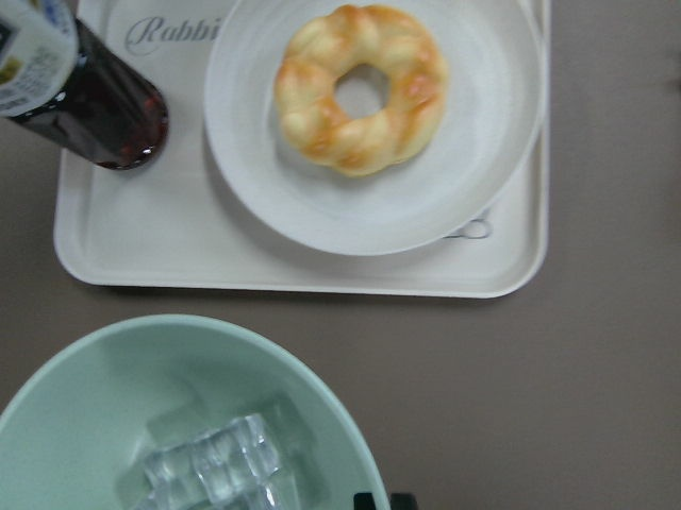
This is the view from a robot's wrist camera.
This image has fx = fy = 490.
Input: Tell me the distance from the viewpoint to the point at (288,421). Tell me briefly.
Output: Around 19.6 cm.
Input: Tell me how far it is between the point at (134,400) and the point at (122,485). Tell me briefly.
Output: Roughly 3.6 cm.
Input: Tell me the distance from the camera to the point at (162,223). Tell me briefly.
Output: It's 31.8 cm away.
